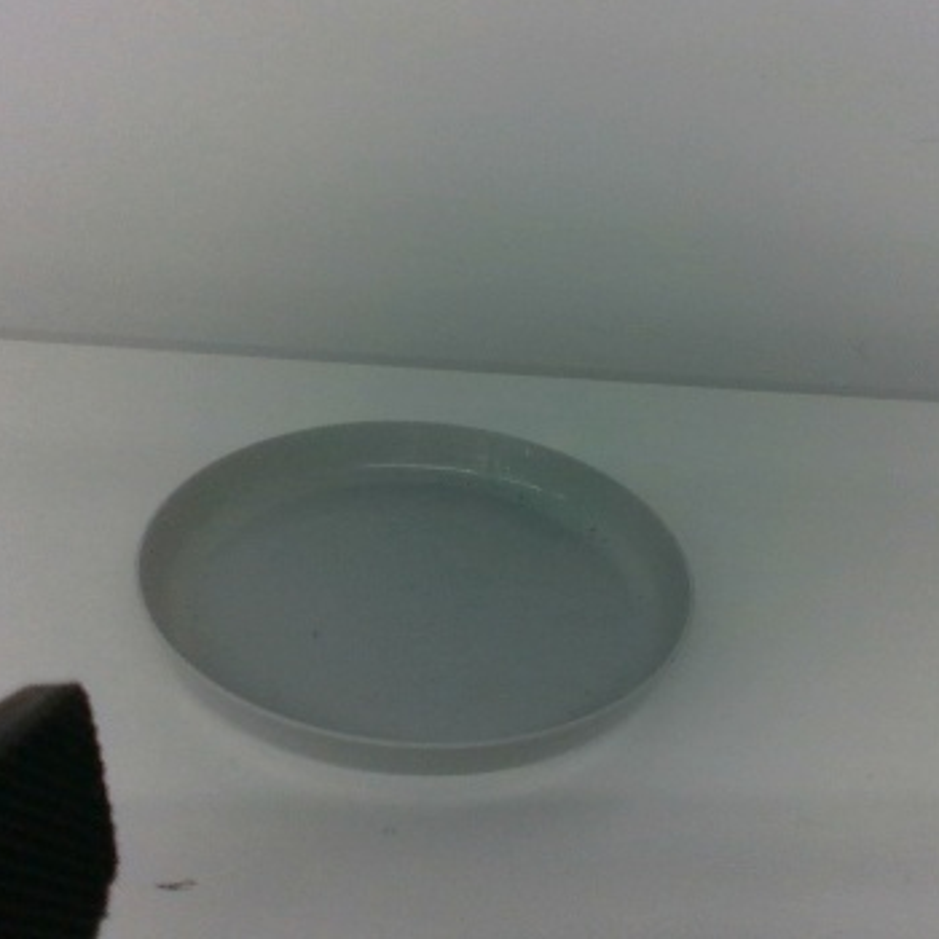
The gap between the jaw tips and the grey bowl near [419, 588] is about 316 millimeters.
